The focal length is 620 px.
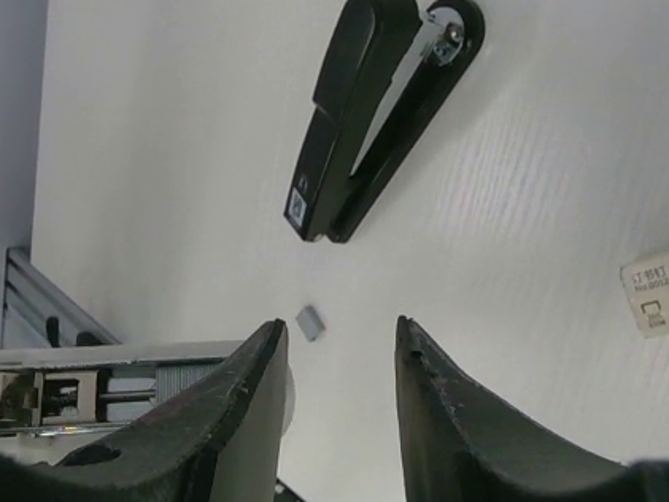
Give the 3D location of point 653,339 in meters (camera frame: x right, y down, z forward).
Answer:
(0.134, 0.037, 0.256)

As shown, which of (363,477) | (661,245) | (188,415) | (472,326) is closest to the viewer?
(188,415)

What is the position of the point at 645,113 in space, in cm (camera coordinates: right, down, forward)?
(12.9, -5.7, 25.1)

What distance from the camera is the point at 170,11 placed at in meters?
0.490

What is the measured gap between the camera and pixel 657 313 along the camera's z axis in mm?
239

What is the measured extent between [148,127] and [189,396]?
0.465 meters

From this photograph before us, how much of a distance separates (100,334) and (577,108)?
0.489 metres

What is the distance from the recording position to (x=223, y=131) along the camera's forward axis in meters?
0.453

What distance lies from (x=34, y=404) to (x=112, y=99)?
0.449 metres

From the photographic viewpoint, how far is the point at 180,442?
3.05 inches

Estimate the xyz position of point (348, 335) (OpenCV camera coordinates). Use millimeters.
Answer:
(9, 52, 379)

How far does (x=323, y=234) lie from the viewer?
1.195 feet

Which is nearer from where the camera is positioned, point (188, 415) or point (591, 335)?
point (188, 415)

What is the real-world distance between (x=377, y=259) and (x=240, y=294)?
132 mm

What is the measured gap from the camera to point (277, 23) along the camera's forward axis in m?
0.404

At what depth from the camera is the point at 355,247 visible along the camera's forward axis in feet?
1.216

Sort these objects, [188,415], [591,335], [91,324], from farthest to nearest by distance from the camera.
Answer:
1. [91,324]
2. [591,335]
3. [188,415]

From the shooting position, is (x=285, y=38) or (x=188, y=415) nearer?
(x=188, y=415)

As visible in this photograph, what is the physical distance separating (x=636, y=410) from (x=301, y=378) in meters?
0.213

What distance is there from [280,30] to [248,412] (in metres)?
0.355

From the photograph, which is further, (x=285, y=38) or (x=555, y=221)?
(x=285, y=38)

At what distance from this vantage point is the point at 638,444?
263 millimetres

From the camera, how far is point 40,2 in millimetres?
690
